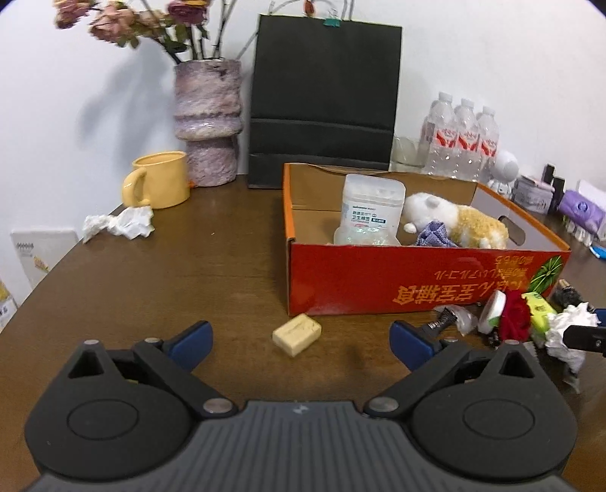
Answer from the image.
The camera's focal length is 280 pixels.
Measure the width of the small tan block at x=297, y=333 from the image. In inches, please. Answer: 1 in or so.
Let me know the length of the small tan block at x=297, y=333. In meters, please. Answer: 0.03 m end to end.
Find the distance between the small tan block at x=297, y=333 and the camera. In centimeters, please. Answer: Approximately 20 cm.
